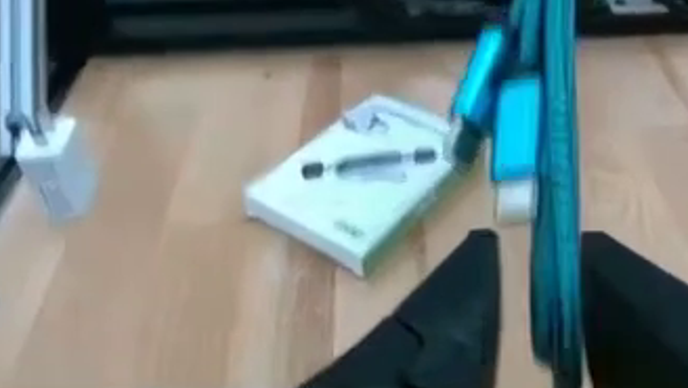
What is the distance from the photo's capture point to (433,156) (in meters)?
0.390

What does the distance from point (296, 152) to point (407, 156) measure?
0.252ft

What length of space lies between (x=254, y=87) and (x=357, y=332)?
22.3 centimetres

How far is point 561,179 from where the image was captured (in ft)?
0.333

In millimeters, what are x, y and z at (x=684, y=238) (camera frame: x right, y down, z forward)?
(185, 25, 347)

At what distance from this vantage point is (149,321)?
347 mm

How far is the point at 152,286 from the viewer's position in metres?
0.364

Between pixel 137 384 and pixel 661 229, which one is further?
pixel 661 229

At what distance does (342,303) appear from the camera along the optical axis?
342 millimetres

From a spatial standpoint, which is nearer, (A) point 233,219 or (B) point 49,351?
(B) point 49,351

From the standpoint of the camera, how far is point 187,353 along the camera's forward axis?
1.086 feet

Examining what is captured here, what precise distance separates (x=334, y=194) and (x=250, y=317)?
0.078 m

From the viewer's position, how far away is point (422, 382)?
6.1 cm

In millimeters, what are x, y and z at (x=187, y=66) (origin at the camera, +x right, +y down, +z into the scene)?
(-111, -94, 517)

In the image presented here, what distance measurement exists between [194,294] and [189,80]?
198 millimetres

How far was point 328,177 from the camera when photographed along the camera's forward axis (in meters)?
0.385

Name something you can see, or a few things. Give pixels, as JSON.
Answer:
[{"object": "light-blue plug", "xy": [506, 139]}]

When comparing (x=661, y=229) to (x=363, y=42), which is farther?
(x=363, y=42)
